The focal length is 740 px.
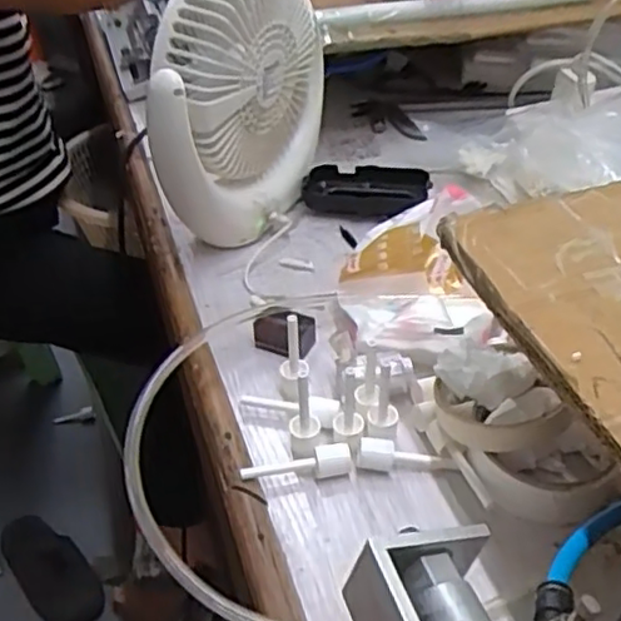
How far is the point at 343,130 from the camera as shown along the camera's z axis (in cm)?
78.3

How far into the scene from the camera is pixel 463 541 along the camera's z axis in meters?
0.324

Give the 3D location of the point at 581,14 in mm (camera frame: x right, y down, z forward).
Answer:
(283, -310, 763)

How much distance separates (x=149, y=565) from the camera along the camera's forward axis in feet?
3.642

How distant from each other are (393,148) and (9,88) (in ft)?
1.518

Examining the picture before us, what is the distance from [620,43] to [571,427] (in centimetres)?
54.3

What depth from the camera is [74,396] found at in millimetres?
1530

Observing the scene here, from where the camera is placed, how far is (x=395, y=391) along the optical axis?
48.8 centimetres

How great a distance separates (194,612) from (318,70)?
2.578 feet

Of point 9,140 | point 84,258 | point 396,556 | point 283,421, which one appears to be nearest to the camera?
point 396,556

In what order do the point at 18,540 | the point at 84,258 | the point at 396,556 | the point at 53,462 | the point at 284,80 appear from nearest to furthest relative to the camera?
the point at 396,556 → the point at 284,80 → the point at 84,258 → the point at 18,540 → the point at 53,462

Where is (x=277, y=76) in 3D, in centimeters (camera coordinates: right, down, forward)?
(-2.6, -18.5, 58.9)

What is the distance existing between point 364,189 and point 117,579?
77.9 cm

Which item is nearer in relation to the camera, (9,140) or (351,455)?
(351,455)

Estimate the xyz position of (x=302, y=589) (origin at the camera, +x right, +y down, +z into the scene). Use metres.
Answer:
(-0.004, 0.146, 0.393)

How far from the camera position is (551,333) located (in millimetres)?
330

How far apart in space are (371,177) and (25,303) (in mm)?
570

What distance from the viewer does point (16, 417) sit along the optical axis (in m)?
1.532

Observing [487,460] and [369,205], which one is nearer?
[487,460]

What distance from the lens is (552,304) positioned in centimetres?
34.7

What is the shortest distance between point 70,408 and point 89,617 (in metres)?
0.464

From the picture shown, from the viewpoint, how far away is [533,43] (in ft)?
2.758

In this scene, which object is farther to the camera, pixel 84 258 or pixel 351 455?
pixel 84 258
